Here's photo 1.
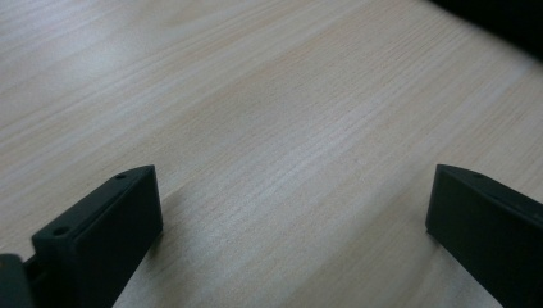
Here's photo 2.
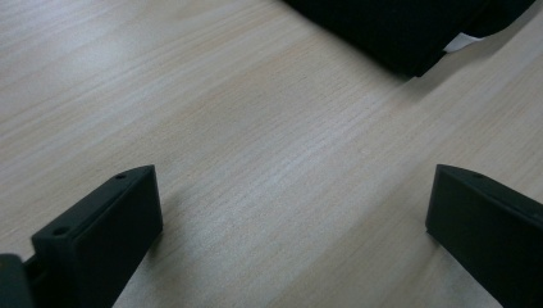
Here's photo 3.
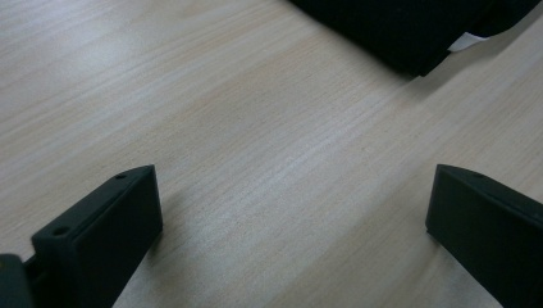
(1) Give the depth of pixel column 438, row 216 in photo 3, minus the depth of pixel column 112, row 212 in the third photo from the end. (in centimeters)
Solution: 2.2
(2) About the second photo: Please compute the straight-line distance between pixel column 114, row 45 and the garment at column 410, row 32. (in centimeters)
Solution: 14.9
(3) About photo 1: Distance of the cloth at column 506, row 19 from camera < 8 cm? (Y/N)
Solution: N
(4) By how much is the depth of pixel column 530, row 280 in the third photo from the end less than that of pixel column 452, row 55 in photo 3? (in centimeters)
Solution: 8.5
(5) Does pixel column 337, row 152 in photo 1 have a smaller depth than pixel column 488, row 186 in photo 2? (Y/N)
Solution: N
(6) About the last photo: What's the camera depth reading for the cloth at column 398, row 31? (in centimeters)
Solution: 14.0
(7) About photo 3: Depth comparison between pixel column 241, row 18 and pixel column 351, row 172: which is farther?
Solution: pixel column 241, row 18
